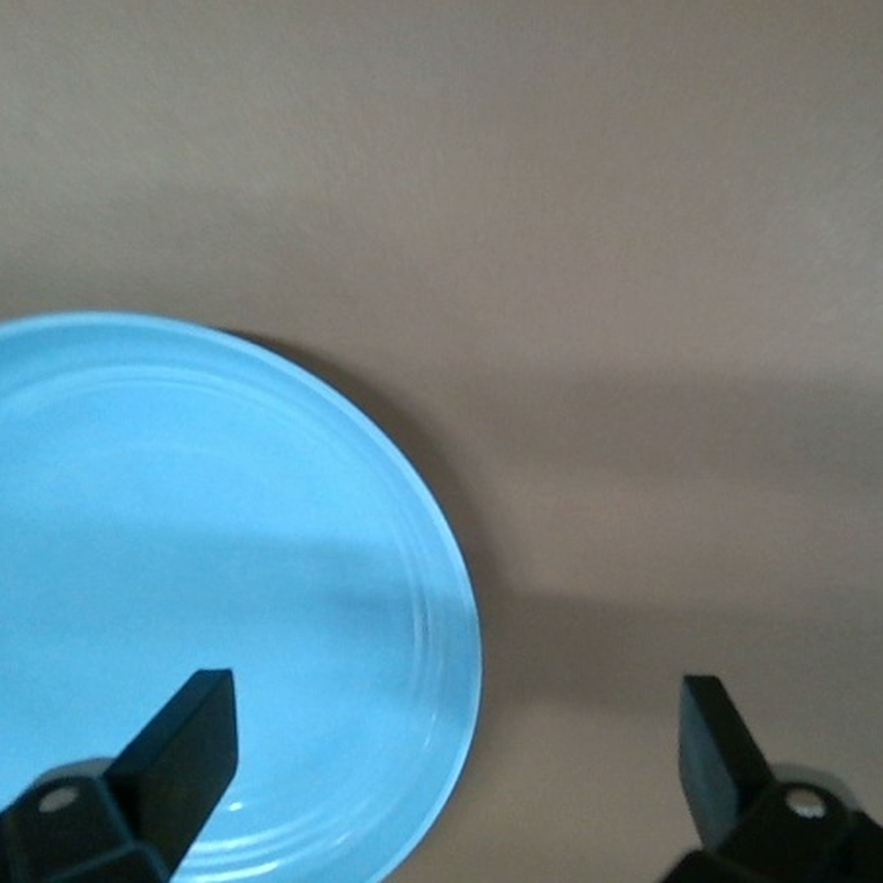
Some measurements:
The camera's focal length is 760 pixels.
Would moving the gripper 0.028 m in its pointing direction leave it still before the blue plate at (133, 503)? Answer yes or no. yes
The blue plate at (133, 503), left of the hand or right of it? Left, judging by the image.
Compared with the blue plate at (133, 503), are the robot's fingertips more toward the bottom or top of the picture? The robot's fingertips are closer to the bottom edge than the blue plate at (133, 503).
